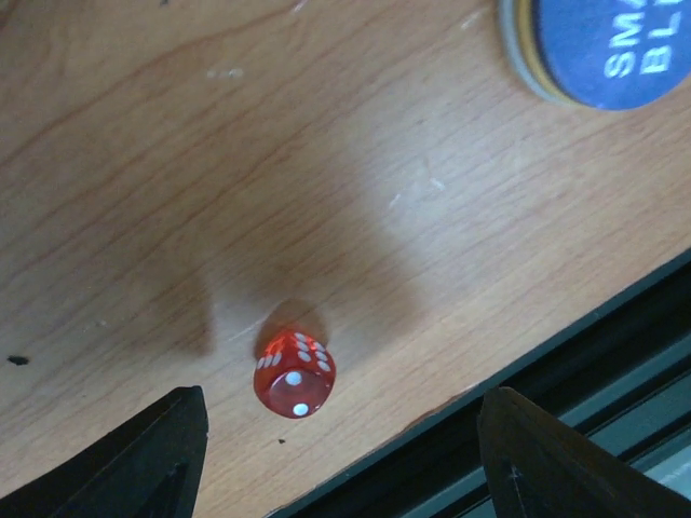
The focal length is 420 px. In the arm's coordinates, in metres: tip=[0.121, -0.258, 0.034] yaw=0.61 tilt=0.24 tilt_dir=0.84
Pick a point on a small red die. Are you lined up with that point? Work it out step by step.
Small red die: pixel (294, 381)
Going straight down, the gripper lands at: (335, 386)
Gap right in the image: about -0.010 m
Gap up in the image: about 0.003 m
Image right, in the arm's axes = (cos(yaw), sin(yaw)) = (cos(0.61), sin(0.61)) = (0.820, 0.573)
Image up, in the arm's axes = (-sin(yaw), cos(yaw)) = (-0.573, 0.820)
Move = gap right * image right + gap up * image up = -0.010 * (0.820, 0.573) + 0.003 * (-0.573, 0.820) = (-0.010, -0.003) m
Target = tip + move = (0.121, -0.258) + (-0.010, -0.003) = (0.111, -0.261) m
Distance to move = sqrt((-0.010)^2 + (-0.003)^2) = 0.010 m
Lined up (within 0.02 m)? 0.010 < 0.02, so yes
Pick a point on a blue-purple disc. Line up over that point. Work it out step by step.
Blue-purple disc: pixel (604, 49)
Going straight down, the gripper lands at: (335, 386)
Gap right in the image: about 0.059 m
Gap up in the image: about 0.076 m
Image right, in the arm's axes = (cos(yaw), sin(yaw)) = (cos(0.61), sin(0.61)) = (0.820, 0.573)
Image up, in the arm's axes = (-sin(yaw), cos(yaw)) = (-0.573, 0.820)
Move = gap right * image right + gap up * image up = 0.059 * (0.820, 0.573) + 0.076 * (-0.573, 0.820) = (0.005, 0.096) m
Target = tip + move = (0.121, -0.258) + (0.005, 0.096) = (0.126, -0.162) m
Distance to move = sqrt(0.005^2 + 0.096^2) = 0.096 m
Lined up already (within 0.02 m)? 0.096 >= 0.02, so no
